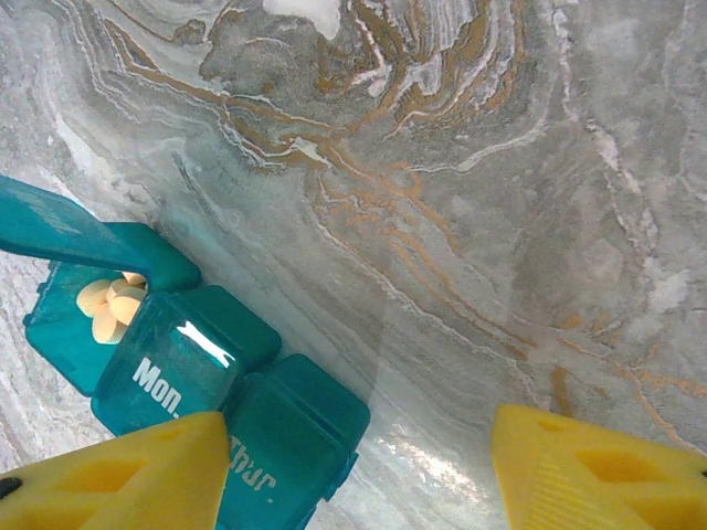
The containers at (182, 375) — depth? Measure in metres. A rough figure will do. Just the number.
0.10
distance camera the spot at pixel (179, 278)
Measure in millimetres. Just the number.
108
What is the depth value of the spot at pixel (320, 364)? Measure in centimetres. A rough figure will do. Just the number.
11
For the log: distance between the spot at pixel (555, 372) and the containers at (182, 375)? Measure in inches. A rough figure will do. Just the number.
3
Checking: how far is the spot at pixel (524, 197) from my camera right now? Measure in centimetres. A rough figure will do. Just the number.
9
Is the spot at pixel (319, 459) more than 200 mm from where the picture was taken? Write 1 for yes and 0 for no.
0
